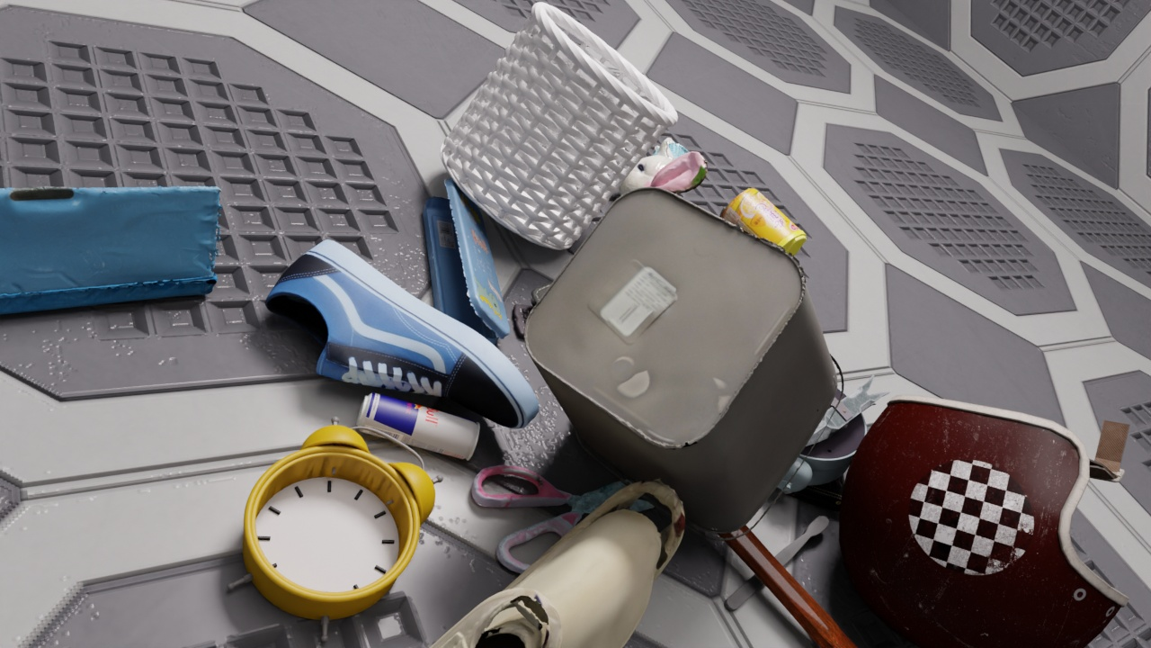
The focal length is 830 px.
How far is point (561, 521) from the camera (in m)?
0.67
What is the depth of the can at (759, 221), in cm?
111.6
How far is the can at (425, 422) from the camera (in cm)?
66.3
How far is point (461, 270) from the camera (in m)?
0.79
